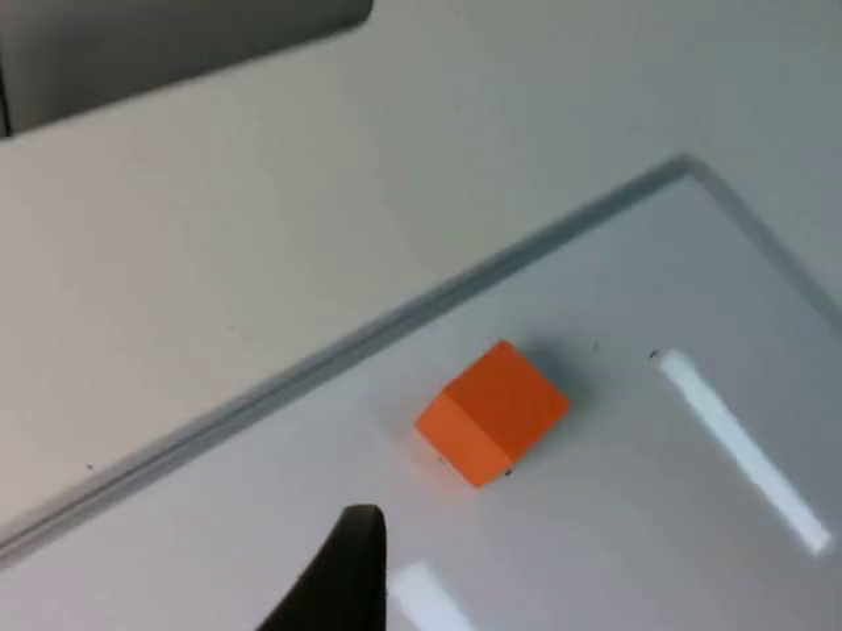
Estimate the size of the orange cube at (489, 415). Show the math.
Actual size: about 6.7 cm
Endpoints: (447, 459), (535, 368)
Size in pixels = sqrt((535 - 447)^2 + (459 - 368)^2) = 127 px
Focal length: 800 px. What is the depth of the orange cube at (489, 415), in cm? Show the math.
Depth = focal length * actual size / size in pixels = 800 * 6.7 / 127 = 42.2 cm
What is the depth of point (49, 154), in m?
0.46
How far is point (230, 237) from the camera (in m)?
0.47
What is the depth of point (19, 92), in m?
0.52
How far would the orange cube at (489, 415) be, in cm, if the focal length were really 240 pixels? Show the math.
Depth = focal length * actual size / size in pixels = 240 * 6.7 / 127 = 12.7 cm
